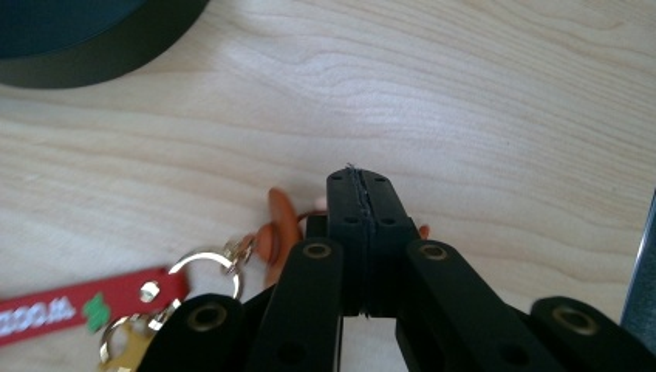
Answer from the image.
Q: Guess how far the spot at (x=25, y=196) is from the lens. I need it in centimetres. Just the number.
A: 14
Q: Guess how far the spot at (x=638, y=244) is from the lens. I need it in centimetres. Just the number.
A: 16
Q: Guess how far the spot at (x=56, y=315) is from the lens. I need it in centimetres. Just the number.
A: 13
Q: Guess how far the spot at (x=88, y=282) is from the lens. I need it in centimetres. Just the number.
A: 13
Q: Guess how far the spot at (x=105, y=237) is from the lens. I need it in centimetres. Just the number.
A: 14
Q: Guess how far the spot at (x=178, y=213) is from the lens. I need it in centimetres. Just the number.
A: 14
